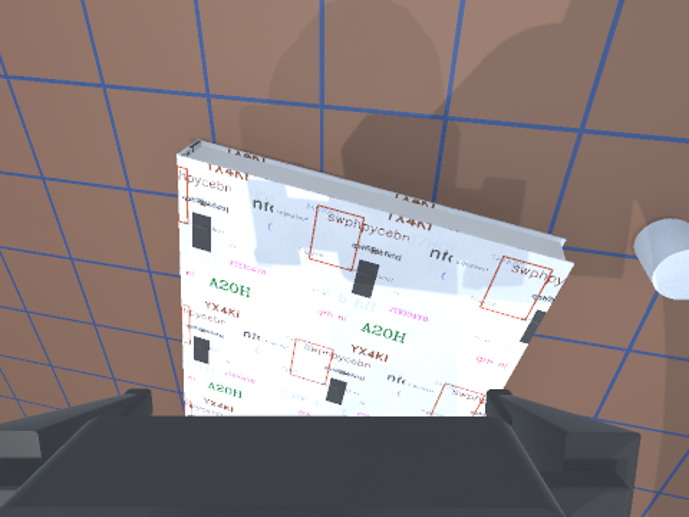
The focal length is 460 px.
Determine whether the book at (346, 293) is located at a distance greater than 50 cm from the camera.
no
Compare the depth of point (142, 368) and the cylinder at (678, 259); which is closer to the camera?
cylinder at (678, 259)
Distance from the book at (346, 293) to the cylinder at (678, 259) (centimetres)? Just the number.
13
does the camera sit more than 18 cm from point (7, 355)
yes
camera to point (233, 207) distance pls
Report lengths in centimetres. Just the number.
20
